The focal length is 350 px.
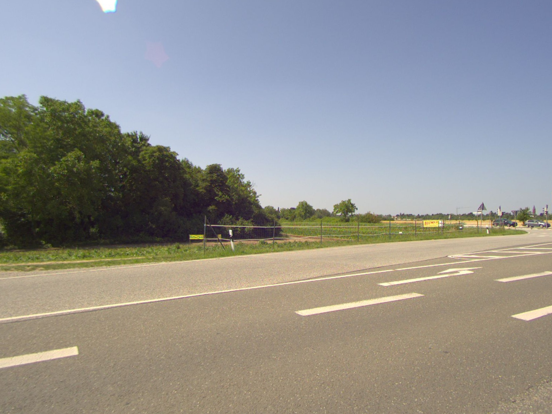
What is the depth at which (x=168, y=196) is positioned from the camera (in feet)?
150

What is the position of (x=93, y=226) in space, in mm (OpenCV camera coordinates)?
(-20800, 2133, 38954)

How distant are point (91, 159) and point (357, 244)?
26094mm

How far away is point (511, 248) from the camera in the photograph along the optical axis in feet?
50.7

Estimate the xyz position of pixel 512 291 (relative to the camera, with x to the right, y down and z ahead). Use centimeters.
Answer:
(458, 158, 688)

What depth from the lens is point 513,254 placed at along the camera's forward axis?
524 inches

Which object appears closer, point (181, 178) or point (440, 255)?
point (440, 255)

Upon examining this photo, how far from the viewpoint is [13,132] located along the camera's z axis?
35979 mm

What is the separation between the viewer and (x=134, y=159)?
4555 cm

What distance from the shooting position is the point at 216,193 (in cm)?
5043

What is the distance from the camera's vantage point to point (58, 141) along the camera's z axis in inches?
1352

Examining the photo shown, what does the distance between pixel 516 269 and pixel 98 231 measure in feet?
134

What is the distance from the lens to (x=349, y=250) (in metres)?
14.8

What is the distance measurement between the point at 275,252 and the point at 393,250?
500cm

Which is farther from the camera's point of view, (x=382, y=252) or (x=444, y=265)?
(x=382, y=252)

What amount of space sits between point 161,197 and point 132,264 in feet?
108

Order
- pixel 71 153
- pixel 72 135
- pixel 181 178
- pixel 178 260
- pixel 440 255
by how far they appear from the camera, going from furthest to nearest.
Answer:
pixel 181 178 > pixel 72 135 > pixel 71 153 > pixel 440 255 > pixel 178 260

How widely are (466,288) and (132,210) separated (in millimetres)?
41367

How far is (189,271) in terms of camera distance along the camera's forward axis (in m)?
8.90

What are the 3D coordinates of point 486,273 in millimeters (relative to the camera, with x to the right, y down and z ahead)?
(5258, 1606, 8840)

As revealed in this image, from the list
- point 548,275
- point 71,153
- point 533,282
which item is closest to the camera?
point 533,282

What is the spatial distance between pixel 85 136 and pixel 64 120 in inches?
194

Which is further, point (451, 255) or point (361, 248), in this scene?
point (361, 248)
